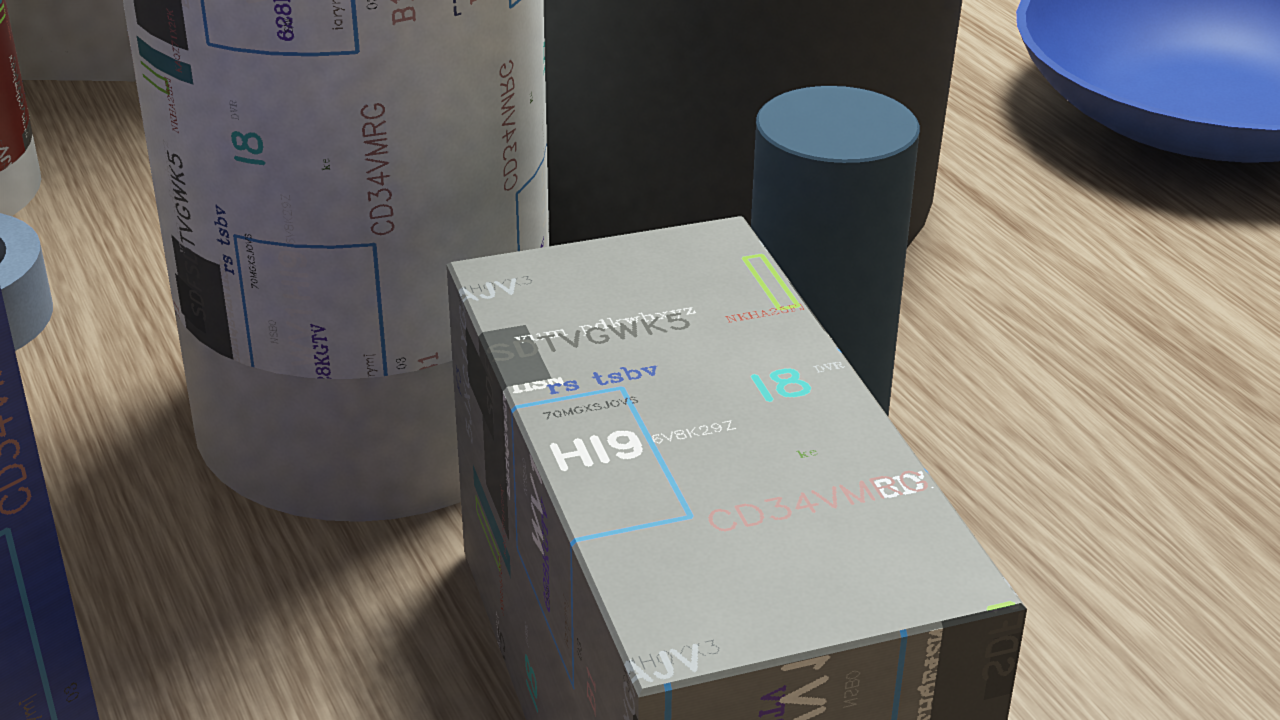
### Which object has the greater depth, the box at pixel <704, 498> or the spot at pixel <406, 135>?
spot at pixel <406, 135>

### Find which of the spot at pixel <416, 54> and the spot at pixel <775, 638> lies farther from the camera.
spot at pixel <416, 54>

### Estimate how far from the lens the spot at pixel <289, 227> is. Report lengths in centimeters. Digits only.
37.0

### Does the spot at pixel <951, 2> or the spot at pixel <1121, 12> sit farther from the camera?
spot at pixel <1121, 12>

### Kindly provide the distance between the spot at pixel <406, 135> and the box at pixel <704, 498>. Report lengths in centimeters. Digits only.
10.8

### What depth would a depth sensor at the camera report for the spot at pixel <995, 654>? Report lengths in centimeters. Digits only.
28.4

